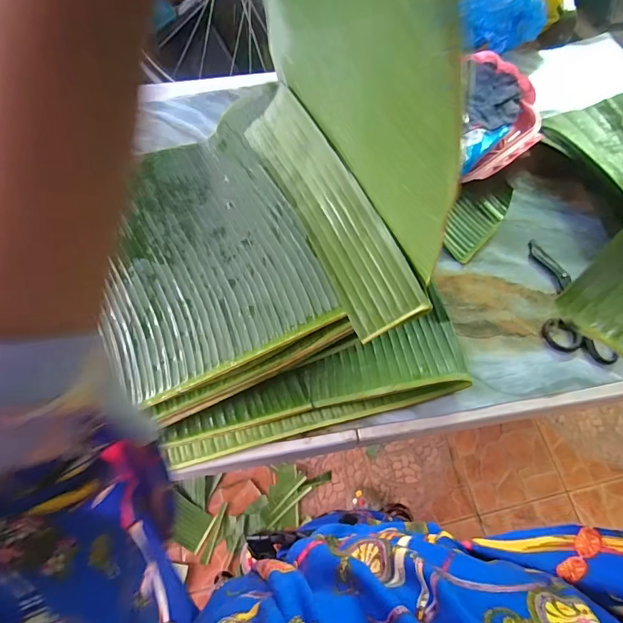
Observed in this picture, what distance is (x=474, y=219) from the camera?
0.548 m

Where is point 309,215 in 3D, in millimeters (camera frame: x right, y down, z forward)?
(-3, -109, 445)

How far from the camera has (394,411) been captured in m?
0.427

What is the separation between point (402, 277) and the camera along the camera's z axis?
0.397 m

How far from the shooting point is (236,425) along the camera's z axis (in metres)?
0.419

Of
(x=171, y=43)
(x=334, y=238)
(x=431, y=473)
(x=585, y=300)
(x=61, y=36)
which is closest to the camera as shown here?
(x=61, y=36)

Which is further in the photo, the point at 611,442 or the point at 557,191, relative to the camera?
the point at 611,442

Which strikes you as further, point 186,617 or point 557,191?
point 557,191

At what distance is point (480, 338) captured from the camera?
477 millimetres

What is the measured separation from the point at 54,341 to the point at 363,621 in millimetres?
216

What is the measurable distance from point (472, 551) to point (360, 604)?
148 millimetres

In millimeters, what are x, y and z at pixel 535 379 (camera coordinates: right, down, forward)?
(259, 78, 453)

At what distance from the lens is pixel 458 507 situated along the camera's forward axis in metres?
1.223

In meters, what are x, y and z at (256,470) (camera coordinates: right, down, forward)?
(-0.172, 0.501, 1.233)

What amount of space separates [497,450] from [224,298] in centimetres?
120.2

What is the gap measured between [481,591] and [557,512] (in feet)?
4.238

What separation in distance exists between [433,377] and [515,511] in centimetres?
109.2

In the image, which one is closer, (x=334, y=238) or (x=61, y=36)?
(x=61, y=36)

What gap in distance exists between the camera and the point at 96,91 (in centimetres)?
11.5

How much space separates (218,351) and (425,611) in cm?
27.9

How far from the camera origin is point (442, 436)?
50.45 inches

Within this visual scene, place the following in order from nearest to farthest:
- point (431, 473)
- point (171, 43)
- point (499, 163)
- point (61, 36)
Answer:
point (61, 36), point (499, 163), point (171, 43), point (431, 473)

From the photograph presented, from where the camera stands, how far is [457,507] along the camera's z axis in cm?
122.3
